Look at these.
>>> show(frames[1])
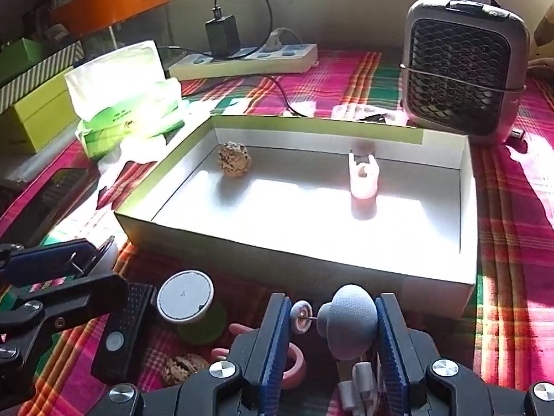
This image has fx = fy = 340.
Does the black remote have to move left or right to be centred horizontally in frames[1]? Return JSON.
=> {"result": "right"}
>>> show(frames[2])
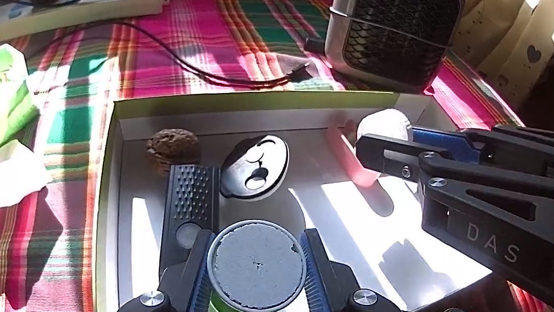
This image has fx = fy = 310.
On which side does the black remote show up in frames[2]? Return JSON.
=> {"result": "left"}
